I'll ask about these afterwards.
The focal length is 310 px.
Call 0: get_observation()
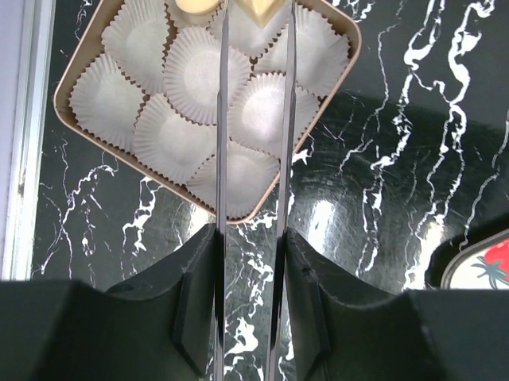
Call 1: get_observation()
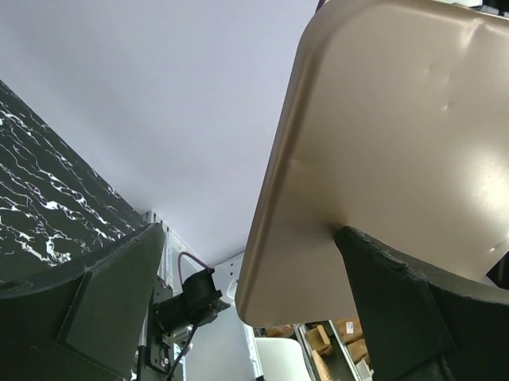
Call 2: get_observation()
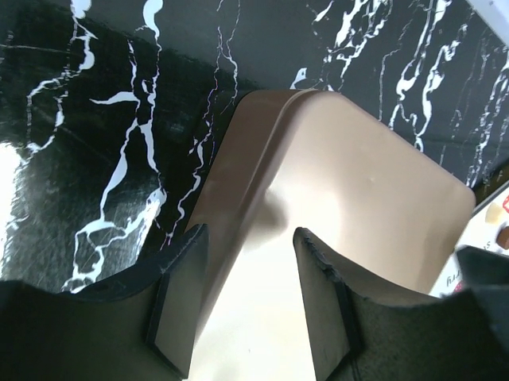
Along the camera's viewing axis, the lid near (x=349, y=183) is 6.8in out.
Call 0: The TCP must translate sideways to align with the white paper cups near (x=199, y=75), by 1.8in left.
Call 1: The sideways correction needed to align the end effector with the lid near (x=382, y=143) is 2.1in right.
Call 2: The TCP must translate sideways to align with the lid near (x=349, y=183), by 2.1in right.
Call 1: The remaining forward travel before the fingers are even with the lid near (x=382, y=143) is 0.6in.
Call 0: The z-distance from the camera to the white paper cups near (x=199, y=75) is 10.2in.
